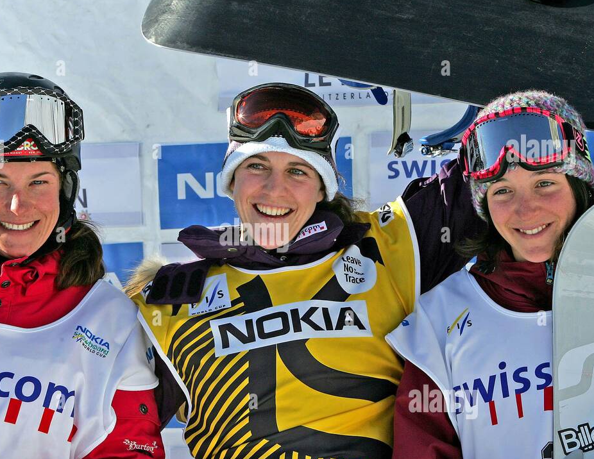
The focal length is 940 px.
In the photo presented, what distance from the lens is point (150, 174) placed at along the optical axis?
3.69m

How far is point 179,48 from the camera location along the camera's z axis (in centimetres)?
271

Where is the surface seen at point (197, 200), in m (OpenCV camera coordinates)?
(-0.40, -0.12, 3.76)

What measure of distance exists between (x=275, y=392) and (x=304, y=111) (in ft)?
2.45

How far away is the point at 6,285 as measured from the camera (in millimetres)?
2324

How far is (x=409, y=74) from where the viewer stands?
275 centimetres

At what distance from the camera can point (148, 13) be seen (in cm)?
287

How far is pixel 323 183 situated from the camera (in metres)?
2.53

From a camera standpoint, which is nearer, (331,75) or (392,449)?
(392,449)

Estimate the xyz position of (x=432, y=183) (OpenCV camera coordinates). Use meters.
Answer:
(0.37, -0.13, 2.60)

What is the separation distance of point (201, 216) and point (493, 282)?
1.70 m

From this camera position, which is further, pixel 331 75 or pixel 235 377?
pixel 331 75

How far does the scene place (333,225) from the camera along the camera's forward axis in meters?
2.42

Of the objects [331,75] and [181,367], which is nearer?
[181,367]

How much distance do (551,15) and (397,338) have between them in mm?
1151

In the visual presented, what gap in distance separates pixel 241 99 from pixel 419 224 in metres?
0.59

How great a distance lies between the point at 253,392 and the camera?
2.28 metres

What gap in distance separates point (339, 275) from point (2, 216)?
87cm

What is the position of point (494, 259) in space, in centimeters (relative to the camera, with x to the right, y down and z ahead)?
(49, 8, 235)

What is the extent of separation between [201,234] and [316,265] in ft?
1.04

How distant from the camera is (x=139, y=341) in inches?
94.5
